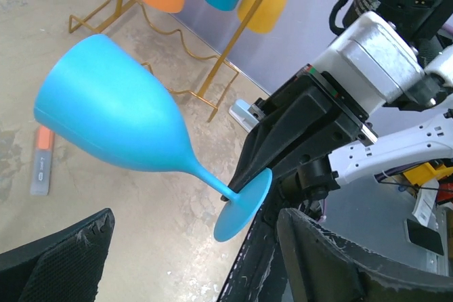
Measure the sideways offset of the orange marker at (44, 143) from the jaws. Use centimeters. 26.7 cm to the left
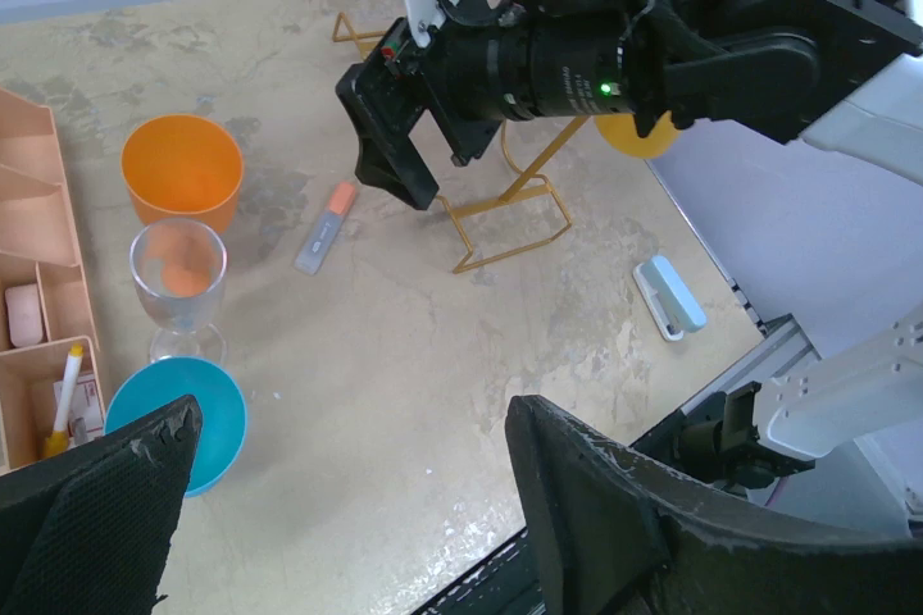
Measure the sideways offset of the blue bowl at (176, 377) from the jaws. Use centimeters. 13.1 cm to the left
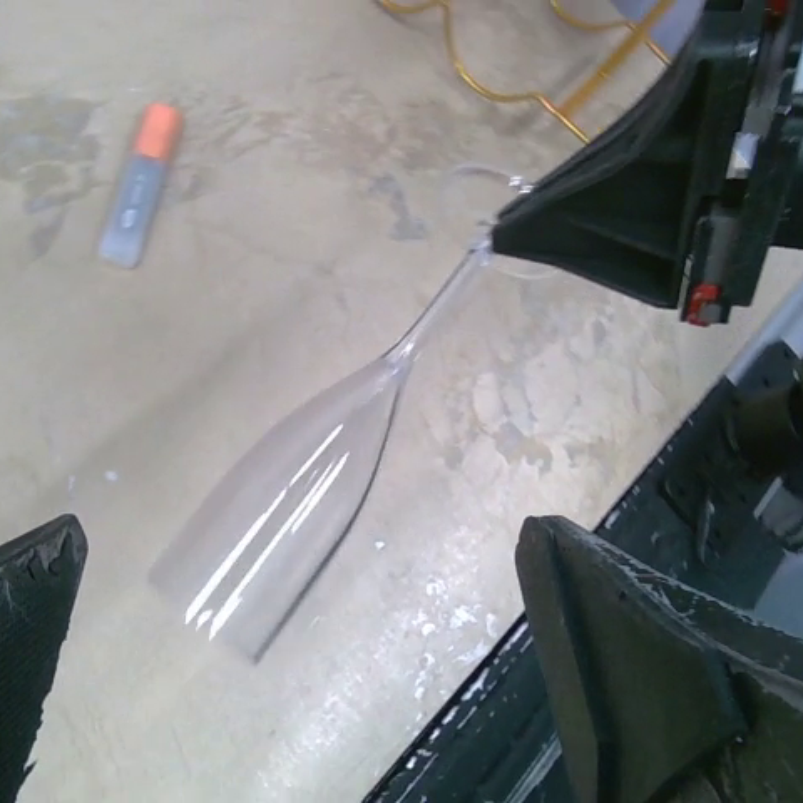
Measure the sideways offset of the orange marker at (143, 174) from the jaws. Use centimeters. 12.4 cm to the left
